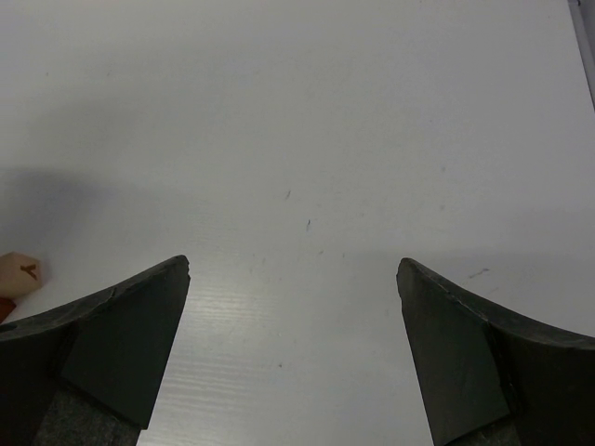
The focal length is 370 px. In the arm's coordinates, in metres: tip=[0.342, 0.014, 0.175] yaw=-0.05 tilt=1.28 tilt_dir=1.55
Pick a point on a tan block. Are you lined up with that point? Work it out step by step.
Tan block: at (19, 269)
Where the gripper would land if lowered straight down: (323, 321)
Error right in the image ≈ -0.266 m
Error up in the image ≈ 0.043 m
Image right, in the arm's axes = (cos(yaw), sin(yaw)) = (cos(-0.05), sin(-0.05)) = (0.999, -0.050)
Image up, in the arm's axes = (-sin(yaw), cos(yaw)) = (0.050, 0.999)
Move = error right · image right + error up · image up = -0.266 · (0.999, -0.050) + 0.043 · (0.050, 0.999) = (-0.264, 0.056) m
Target = tip + move = (0.342, 0.014) + (-0.264, 0.056) = (0.078, 0.070) m
Distance to move = √((-0.264)² + 0.056²) = 0.270 m
Lined up (within 0.02 m)? 0.270 ≥ 0.02, so no
